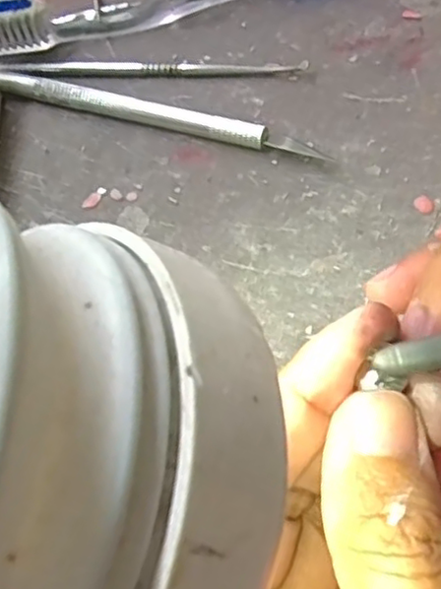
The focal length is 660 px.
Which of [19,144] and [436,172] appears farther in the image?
[19,144]

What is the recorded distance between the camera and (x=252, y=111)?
0.742 ft

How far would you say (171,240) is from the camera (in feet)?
0.68

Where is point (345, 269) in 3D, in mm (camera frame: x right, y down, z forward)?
(37, -8, 194)

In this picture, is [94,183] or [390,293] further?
[94,183]

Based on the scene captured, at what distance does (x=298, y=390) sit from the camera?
12.0 centimetres

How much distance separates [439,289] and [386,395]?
2.7 cm

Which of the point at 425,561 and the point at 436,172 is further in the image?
the point at 436,172

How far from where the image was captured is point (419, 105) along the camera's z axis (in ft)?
0.71

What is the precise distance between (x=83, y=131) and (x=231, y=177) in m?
0.06

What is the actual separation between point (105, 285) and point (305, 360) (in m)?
0.06

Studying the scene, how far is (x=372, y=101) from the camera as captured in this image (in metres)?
0.22

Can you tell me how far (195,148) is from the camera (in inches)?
8.78

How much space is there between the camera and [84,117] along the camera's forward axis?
23.7cm

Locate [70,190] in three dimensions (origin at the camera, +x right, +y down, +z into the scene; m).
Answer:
(-0.050, -0.035, 0.224)

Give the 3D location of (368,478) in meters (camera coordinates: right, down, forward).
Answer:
(0.025, 0.030, 0.110)

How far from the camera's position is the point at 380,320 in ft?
0.40

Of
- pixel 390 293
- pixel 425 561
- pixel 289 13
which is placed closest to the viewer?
pixel 425 561

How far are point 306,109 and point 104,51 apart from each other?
3.34 inches

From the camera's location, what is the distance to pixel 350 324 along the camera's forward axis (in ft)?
0.40

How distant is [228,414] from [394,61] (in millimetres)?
196

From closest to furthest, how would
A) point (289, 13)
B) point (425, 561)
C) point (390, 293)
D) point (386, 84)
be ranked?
point (425, 561), point (390, 293), point (386, 84), point (289, 13)
